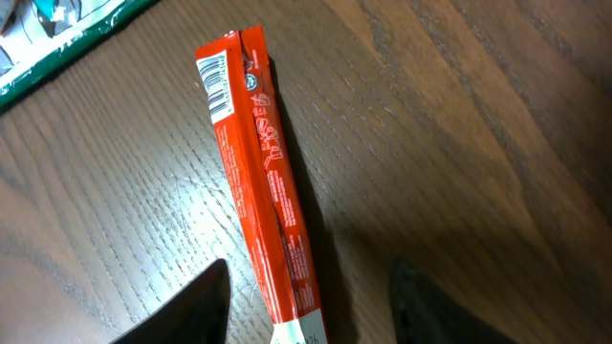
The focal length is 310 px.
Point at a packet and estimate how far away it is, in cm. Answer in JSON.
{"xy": [232, 61], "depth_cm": 12.9}
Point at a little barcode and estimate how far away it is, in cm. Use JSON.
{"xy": [211, 65], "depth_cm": 13.2}
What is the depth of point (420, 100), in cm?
12.5
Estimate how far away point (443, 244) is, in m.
0.123
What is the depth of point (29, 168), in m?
0.167
